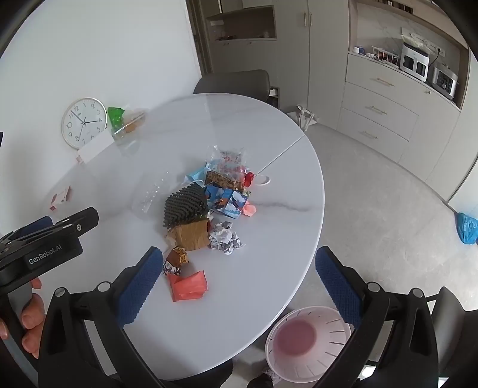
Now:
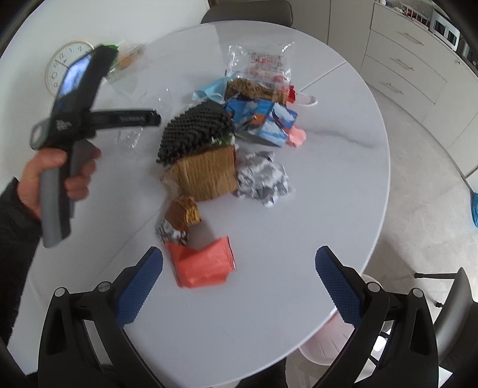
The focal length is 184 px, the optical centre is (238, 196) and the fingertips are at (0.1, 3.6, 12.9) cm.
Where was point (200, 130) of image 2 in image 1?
[188, 209]
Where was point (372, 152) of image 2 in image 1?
[306, 215]
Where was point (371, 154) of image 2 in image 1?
[305, 216]
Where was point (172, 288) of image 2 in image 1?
[168, 301]
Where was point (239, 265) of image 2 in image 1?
[210, 288]
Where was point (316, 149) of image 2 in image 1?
[261, 218]
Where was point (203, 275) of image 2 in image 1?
[188, 292]
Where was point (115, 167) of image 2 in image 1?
[131, 224]
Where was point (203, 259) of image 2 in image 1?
[189, 282]
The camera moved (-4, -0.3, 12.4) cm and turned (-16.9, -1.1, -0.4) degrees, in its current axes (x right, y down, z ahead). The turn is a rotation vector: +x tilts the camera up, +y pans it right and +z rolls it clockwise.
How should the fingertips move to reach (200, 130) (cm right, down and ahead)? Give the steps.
Match in image 1: (188, 209)
Lens distortion: too large to triangulate
Depth by eye ≈ 17.4 cm
Right of the camera ≈ -3.9 cm
Down from the camera ≈ -6.6 cm
From the fingertips = (right, down, depth) - fingertips = (-3.9, -6.6, 17.4) - (0.1, 3.6, 12.9) = (-4.0, -10.2, 4.5) cm
Between the fingers? no
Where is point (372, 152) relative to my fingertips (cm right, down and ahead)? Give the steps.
Match in image 1: (306, 215)
Lens distortion: too large to triangulate
Depth by eye ≈ 17.3 cm
Right of the camera ≈ 15.9 cm
Down from the camera ≈ -5.2 cm
From the fingertips = (right, down, depth) - fingertips = (15.9, -5.2, 17.3) - (0.1, 3.6, 12.9) = (15.8, -8.8, 4.4) cm
Between the fingers? no
